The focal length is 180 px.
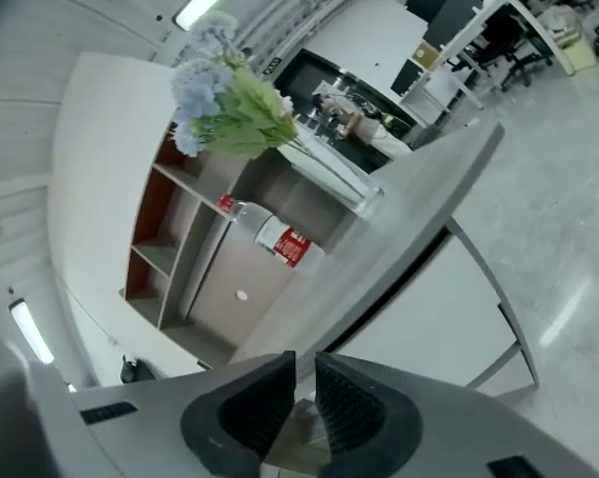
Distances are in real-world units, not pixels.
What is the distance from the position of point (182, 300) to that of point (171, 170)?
0.521 m

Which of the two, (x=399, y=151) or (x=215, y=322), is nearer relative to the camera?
(x=215, y=322)

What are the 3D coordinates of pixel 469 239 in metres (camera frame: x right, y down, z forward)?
(0.168, -0.004, 0.142)

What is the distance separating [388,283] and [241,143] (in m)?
0.218

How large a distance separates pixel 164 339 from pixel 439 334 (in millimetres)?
1242

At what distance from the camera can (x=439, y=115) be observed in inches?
94.13

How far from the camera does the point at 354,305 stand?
0.130m

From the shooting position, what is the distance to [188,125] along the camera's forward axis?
17.3 cm

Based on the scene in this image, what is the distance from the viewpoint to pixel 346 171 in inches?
9.95

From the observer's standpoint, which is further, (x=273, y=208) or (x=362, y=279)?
(x=273, y=208)

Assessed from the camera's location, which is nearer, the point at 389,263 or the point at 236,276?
the point at 389,263

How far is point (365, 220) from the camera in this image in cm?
25.8

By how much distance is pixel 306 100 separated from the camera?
2828 millimetres

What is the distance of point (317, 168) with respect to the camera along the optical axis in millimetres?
256

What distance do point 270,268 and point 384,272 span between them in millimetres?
530

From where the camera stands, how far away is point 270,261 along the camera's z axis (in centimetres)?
61.5

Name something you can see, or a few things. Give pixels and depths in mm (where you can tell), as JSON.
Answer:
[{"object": "desk", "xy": [400, 214], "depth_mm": 161}, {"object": "pale panel", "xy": [434, 317]}]

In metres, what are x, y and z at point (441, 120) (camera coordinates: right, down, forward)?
(2.367, -2.092, 2.394)
